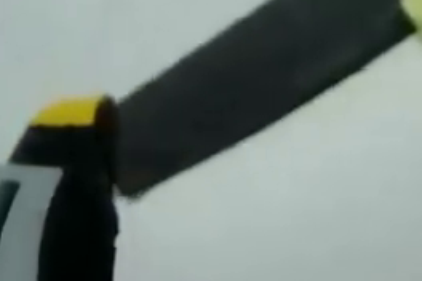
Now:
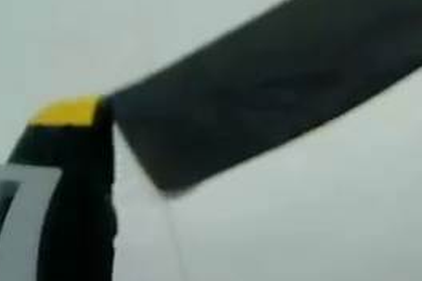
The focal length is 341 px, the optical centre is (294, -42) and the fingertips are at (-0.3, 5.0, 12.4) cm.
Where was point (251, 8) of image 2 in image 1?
[203, 34]
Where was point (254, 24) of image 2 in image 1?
[204, 50]
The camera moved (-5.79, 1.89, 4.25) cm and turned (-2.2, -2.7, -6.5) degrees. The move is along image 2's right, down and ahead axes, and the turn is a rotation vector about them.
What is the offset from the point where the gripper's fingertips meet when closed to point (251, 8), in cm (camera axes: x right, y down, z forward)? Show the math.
Match in image 1: (203, 34)
Lens distortion: too large to triangulate
Depth by eye ≈ 27.9 cm
Right of the camera = (x − centre x) × depth / focal length = (251 − 294) × 27.9 / 341 = -3.5 cm
Down from the camera = (y − centre y) × depth / focal length = (8 − (-42)) × 27.9 / 341 = 4.1 cm
From the fingertips = (right, down, depth) − fingertips = (-3.5, 4.1, 27.9) − (-0.3, 5.0, 12.4) = (-3.2, -0.9, 15.5) cm
Would closing now pinch that exact spot? no
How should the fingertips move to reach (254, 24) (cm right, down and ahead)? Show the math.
Match in image 1: (204, 50)
Lens distortion: too large to triangulate
Depth by eye ≈ 26.4 cm
Right of the camera ≈ -3.1 cm
Down from the camera ≈ 5.3 cm
From the fingertips = (right, down, depth) − fingertips = (-3.1, 5.3, 26.4) − (-0.3, 5.0, 12.4) = (-2.8, 0.3, 14.0) cm
Would closing now pinch that exact spot? no
